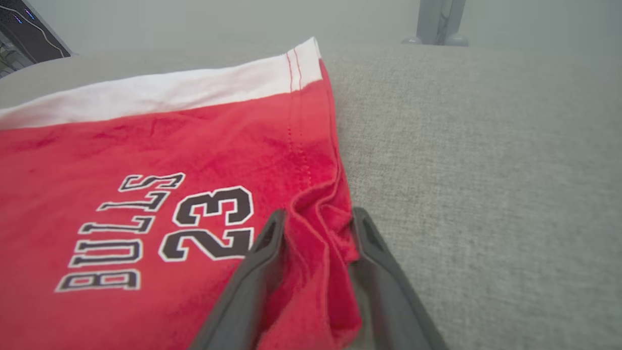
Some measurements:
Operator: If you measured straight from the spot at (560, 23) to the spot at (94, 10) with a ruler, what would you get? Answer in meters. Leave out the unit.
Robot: 1.018
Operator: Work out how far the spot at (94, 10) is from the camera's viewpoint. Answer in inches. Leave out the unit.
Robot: 26.3
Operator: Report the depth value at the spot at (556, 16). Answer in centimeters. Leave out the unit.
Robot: 35.8
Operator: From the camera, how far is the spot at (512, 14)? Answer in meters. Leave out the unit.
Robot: 0.381
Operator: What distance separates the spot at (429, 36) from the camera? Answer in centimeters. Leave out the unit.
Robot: 44.1
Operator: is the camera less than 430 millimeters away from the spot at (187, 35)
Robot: nope
